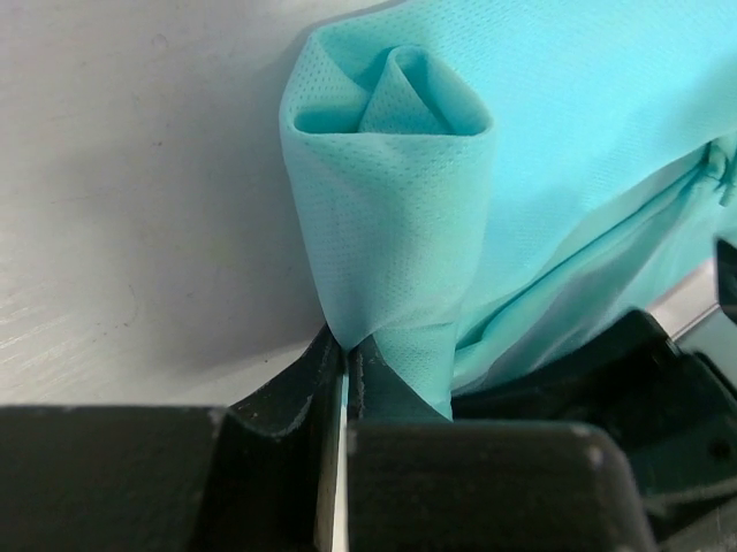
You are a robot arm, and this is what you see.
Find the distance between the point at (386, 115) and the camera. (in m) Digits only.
0.105
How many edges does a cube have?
Twelve
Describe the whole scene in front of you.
My dark gripper fingers at the bottom hold a bunched fold of turquoise, finely textured fabric. The rest of the fabric stretches toward the upper right over a smooth, pale grey surface with a few light marks. Another black mechanical part, somewhat blurred, is visible at the lower right.
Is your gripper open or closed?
Closed, pinching something
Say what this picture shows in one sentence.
A piece of turquoise fabric is pinched between my black gripper fingers above a pale surface.
